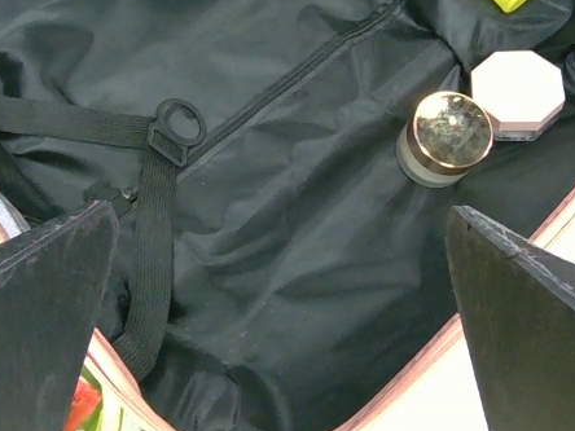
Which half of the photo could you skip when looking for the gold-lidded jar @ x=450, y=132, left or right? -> left
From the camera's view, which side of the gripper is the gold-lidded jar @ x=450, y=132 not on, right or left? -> left
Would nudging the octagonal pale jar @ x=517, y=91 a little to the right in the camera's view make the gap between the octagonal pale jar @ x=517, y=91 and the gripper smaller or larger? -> larger
